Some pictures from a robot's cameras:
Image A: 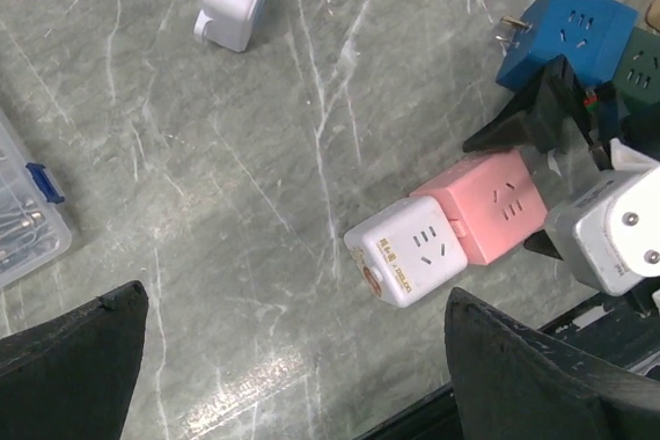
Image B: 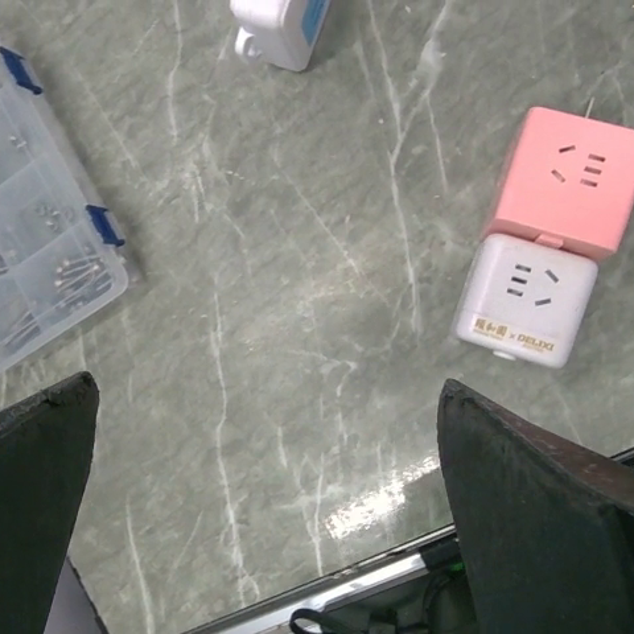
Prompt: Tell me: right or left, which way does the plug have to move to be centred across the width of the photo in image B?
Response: left

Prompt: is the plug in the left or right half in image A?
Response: right

